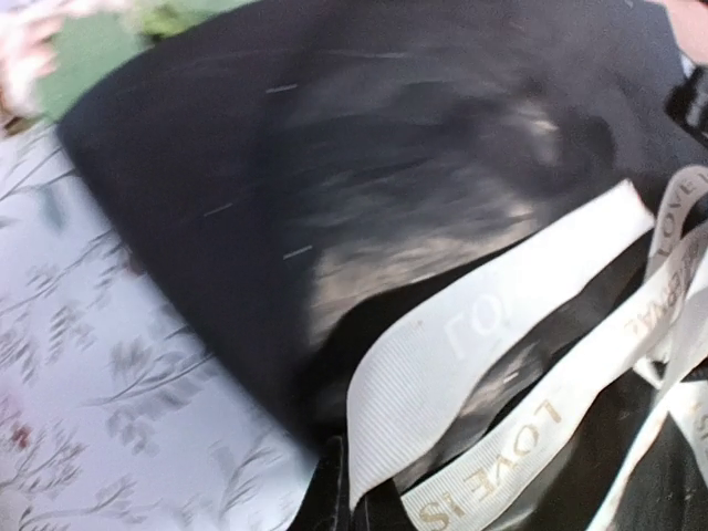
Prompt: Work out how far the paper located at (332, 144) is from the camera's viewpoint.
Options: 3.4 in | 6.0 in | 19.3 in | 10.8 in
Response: 6.0 in

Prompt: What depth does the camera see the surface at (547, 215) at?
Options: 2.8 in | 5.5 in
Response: 5.5 in

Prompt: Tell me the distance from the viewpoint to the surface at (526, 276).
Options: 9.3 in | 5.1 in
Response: 5.1 in

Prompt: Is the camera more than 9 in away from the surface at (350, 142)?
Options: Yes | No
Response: No

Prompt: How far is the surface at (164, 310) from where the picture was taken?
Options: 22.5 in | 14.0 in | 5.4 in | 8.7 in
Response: 5.4 in

